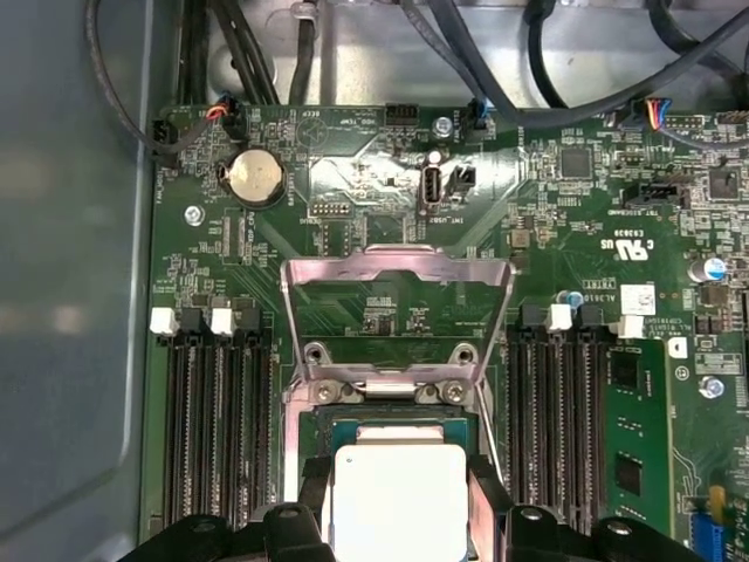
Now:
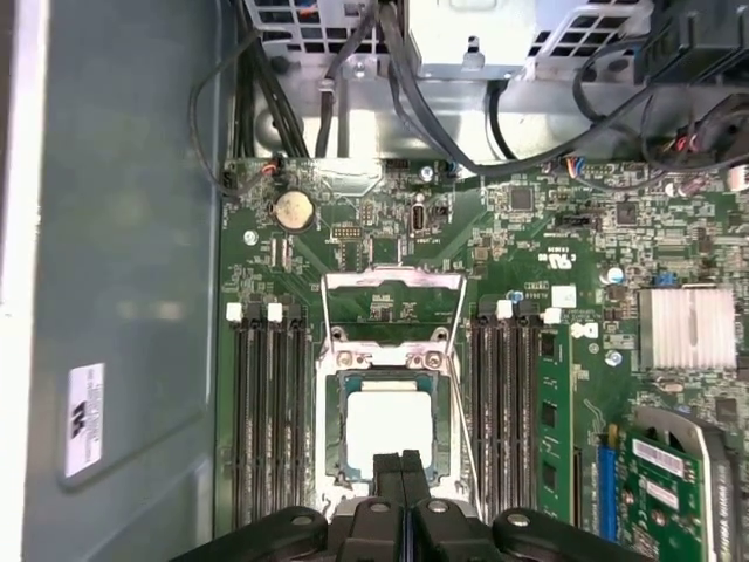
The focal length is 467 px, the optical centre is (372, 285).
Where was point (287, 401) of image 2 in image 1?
[242, 449]
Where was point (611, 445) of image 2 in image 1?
[716, 517]
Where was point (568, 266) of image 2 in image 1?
[643, 256]
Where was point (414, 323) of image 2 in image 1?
[427, 338]
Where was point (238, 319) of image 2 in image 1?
[168, 330]
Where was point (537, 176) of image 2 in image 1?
[598, 131]
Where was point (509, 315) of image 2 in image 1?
[567, 326]
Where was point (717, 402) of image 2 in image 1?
out of view
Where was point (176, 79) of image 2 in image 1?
out of view
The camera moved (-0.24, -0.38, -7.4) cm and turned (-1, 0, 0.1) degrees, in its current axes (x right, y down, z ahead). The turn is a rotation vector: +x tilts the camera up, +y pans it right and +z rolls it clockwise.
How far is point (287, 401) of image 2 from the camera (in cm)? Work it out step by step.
Same point in image 1: (242, 449)
Lens distortion: small
Without the rotation = (242, 449) rotated by (1, 0, -0.1) degrees = (243, 440)
Shift in x = 243 − 287 = -44 px
Pixels from centre = 243 − 372 = -129 px
Depth = (focal length × move right − pixels from centre × move ahead) / shift = (467 × (-0.24) − (-129) × (-7.4)) / (-44) = (-112.08 − 954.6) / (-44) = -1066.68 / (-44) = 24.2 cm
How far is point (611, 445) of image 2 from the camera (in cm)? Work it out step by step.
Same point in image 1: (716, 517)
Lens distortion: small
Without the rotation = (716, 517) rotated by (1, 0, -0.1) degrees = (713, 506)
Shift in x = 713 − 611 = 102 px
Pixels from centre = 713 − 372 = 341 px
Depth = (focal length × move right − pixels from centre × move ahead) / shift = (467 × (-0.24) − 341 × (-7.4)) / 102 = (-112.08 − (-2523.4)) / 102 = 2411.32 / 102 = 23.6 cm
